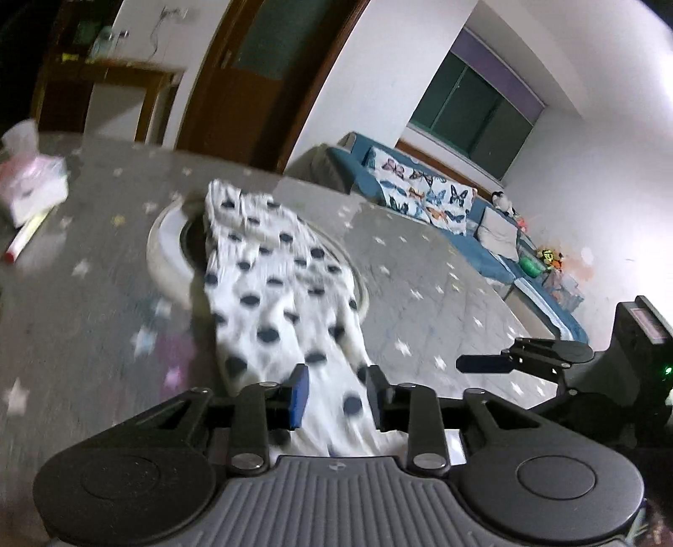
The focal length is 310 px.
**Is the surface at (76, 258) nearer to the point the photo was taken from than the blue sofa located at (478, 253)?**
yes

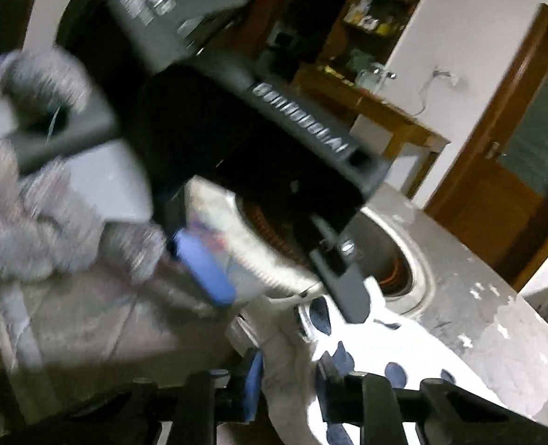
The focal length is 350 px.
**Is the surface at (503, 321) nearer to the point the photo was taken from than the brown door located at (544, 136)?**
yes

